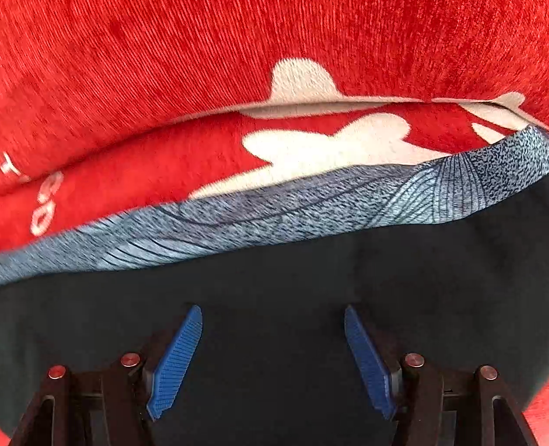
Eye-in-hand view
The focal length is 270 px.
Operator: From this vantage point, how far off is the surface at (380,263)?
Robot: About 12.3 cm
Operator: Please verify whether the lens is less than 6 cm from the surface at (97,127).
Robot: No
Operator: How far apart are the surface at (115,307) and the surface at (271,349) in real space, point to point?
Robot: About 9.3 cm
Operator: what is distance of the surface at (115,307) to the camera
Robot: About 13.0 cm
